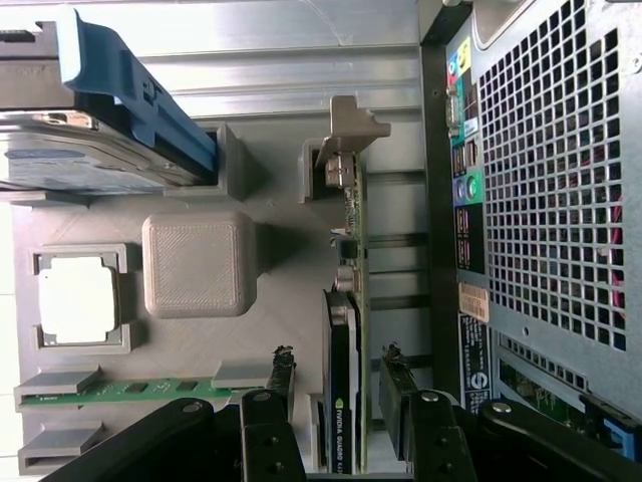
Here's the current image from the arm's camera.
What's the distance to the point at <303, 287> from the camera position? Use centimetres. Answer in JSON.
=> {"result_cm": 24.8}
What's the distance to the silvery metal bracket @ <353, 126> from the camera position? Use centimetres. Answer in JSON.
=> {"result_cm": 12.4}
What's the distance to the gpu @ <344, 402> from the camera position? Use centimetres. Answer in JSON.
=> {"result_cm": 17.3}
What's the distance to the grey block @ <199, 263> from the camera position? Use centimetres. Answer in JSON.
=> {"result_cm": 10.5}
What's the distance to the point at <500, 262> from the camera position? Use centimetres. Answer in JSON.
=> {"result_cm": 18.4}
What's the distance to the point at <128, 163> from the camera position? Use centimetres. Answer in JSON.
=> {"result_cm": 14.7}
